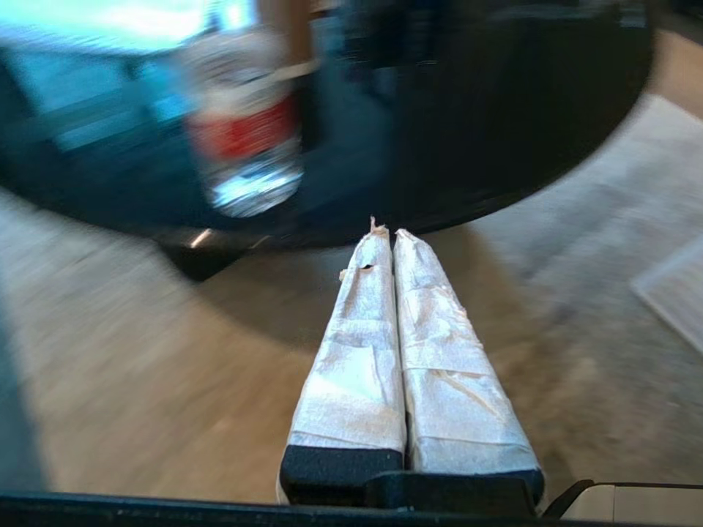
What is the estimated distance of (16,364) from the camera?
29.95 inches

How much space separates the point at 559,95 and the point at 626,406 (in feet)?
1.706

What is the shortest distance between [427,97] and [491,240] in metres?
0.502

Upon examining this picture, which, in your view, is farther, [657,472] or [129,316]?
[129,316]

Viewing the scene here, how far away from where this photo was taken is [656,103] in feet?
3.942

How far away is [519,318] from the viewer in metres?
0.834

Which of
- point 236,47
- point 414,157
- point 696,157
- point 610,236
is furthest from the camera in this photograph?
point 696,157

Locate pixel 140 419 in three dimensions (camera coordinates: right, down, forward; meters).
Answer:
(-0.322, 0.239, 0.715)

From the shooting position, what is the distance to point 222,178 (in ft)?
1.176

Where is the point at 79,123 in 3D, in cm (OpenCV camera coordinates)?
(-26.1, -13.4, 45.0)

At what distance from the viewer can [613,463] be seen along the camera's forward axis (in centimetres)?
69.5

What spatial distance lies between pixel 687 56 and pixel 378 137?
1.368m

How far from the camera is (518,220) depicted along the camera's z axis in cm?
96.6

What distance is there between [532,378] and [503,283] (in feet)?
0.605

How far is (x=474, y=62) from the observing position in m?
0.530

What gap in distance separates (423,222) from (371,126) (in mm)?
131

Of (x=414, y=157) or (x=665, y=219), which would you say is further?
(x=665, y=219)

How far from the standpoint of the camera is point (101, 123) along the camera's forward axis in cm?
45.1

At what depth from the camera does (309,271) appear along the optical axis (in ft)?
2.896

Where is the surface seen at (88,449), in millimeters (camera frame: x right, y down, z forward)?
(-389, 275, 686)

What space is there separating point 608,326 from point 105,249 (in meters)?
0.934

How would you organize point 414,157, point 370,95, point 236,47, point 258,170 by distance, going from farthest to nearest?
point 370,95
point 414,157
point 258,170
point 236,47

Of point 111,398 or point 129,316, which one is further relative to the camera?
point 129,316
